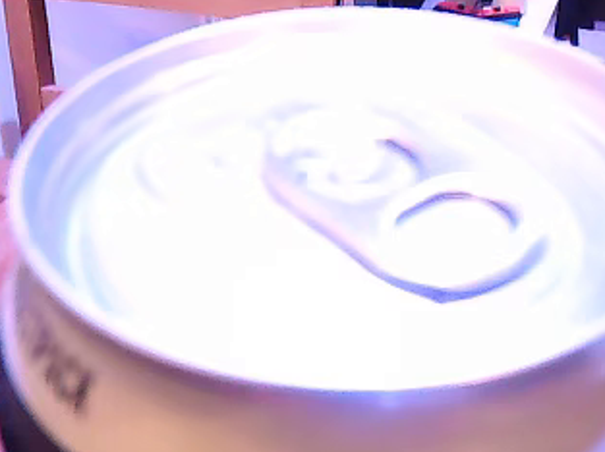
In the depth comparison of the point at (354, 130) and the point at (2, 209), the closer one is the point at (354, 130).
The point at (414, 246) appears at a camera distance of 65 mm.
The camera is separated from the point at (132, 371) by 60 mm.
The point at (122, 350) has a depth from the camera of 60 mm.
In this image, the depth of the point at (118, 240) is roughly 67 mm.
